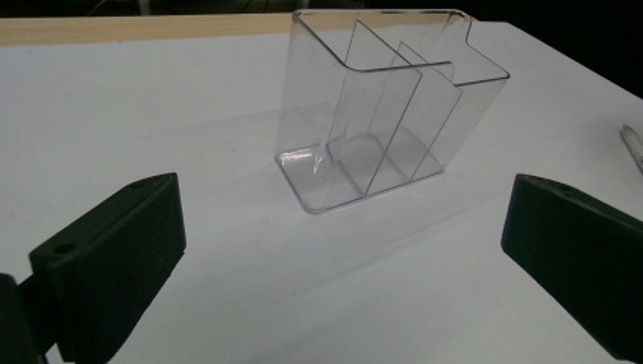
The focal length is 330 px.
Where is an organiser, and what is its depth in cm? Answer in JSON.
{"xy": [387, 106], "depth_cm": 16.2}
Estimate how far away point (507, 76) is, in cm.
19.8
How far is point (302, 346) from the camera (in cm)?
15.5
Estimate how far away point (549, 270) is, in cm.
7.8
